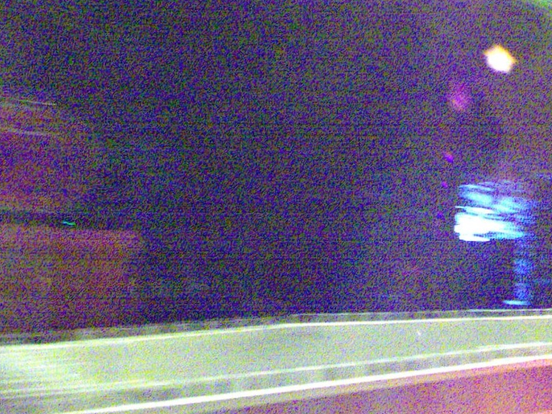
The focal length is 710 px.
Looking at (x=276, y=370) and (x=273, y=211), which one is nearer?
(x=276, y=370)

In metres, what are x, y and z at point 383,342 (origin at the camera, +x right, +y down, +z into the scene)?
(0.89, 1.09, 5.81)

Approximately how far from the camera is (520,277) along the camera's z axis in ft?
38.3

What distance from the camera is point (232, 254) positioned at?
29.2 ft

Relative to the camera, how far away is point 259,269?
29.0ft

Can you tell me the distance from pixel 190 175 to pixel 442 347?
4.16m

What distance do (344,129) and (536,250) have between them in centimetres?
498

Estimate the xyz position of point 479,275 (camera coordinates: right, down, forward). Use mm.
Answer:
(7315, 2354, 24825)

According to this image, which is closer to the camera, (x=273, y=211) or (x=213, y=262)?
(x=273, y=211)

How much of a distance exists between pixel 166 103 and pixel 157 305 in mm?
13246

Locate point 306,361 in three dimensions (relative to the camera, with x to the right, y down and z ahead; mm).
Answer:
(238, 1146, 5466)

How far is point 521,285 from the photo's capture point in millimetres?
12702

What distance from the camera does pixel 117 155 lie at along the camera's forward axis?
874 inches

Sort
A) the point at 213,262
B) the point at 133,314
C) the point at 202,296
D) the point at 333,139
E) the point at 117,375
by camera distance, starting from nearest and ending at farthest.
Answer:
the point at 117,375 < the point at 333,139 < the point at 213,262 < the point at 133,314 < the point at 202,296

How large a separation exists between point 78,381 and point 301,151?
370cm

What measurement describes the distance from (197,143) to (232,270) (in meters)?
1.60

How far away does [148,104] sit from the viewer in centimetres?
910

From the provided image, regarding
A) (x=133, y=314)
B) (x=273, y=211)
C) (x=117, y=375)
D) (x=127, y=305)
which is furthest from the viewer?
(x=127, y=305)

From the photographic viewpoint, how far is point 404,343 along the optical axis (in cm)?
592

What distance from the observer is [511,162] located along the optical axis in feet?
34.8

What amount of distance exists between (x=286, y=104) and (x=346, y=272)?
226 centimetres

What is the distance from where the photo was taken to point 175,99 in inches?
350

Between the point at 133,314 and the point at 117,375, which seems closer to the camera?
the point at 117,375
